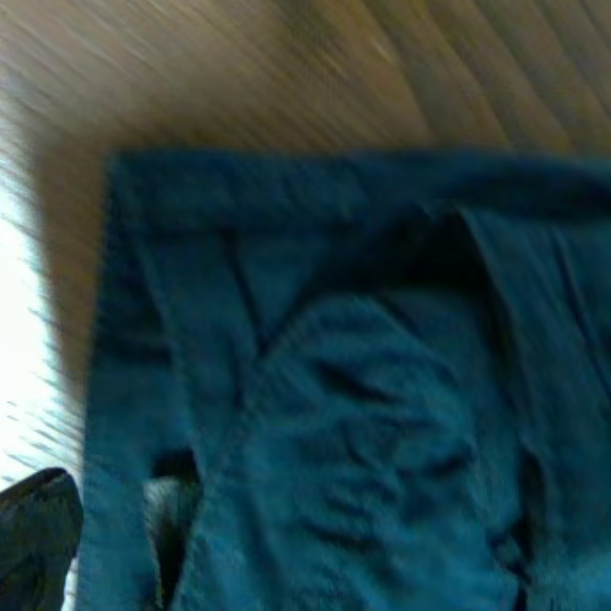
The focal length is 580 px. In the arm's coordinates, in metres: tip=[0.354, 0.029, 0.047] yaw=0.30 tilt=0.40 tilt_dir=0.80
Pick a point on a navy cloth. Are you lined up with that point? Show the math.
Navy cloth: at (421, 333)
Spot straight below the gripper: (276, 378)
Gap right in the picture ~ 0.038 m
Gap up in the picture ~ 0.008 m
Picture right, in the arm's axes = (cos(yaw), sin(yaw)) = (cos(0.30), sin(0.30)) = (0.955, 0.296)
Picture up, in the arm's axes = (-sin(yaw), cos(yaw)) = (-0.296, 0.955)
Move = gap right * picture right + gap up * picture up = 0.038 * (0.955, 0.296) + 0.008 * (-0.296, 0.955) = (0.034, 0.019) m
Goal = tip + move = (0.354, 0.029) + (0.034, 0.019) = (0.388, 0.048) m
Length of the move = sqrt(0.034**2 + 0.019**2) = 0.039 m
Lined up (within 0.02 m)? 0.039 >= 0.02, so no
